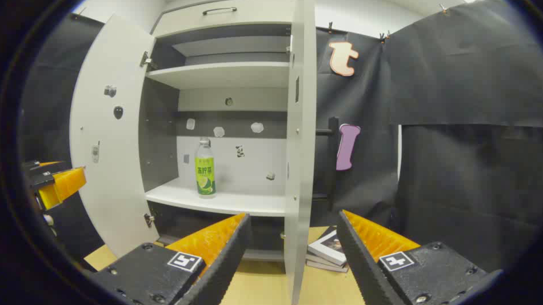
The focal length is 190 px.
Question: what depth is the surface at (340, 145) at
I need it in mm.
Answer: 970 mm

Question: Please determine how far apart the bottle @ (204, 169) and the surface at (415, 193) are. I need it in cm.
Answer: 99.8 cm

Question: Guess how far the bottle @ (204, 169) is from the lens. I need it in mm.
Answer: 556 mm

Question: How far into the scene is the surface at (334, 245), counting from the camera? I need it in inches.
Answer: 23.1 in

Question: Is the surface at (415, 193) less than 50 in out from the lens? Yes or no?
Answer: yes

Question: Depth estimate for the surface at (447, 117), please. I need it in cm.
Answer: 50.6 cm

